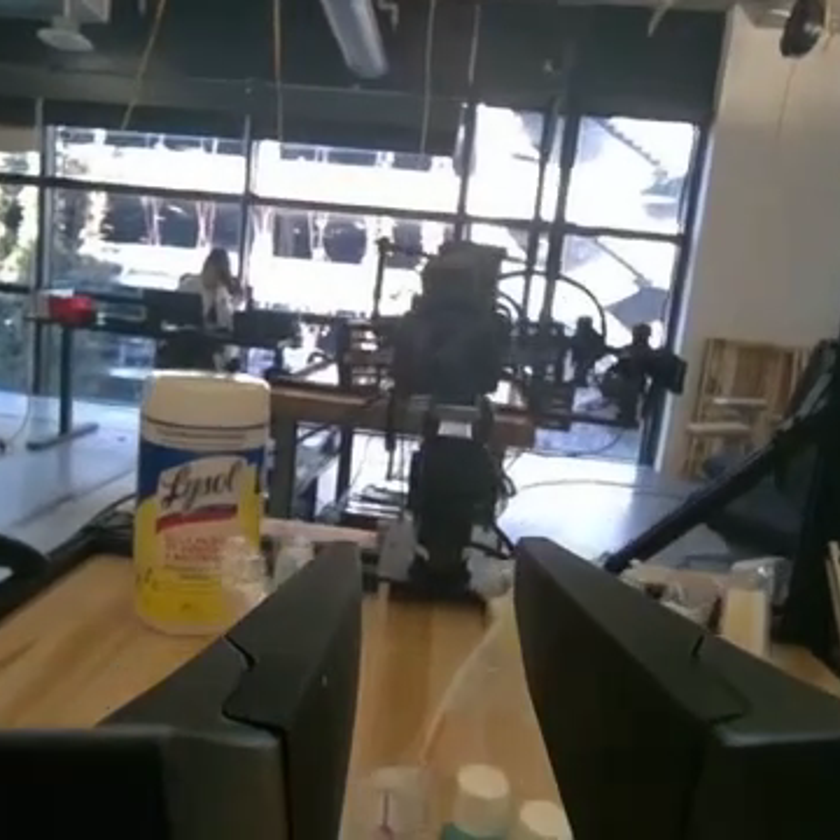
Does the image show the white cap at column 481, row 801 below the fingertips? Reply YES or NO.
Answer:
YES
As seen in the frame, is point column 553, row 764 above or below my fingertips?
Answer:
below
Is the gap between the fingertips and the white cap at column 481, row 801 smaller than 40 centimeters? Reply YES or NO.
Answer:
YES
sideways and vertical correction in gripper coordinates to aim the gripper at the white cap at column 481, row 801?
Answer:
3.4 centimeters to the right, then 19.9 centimeters down
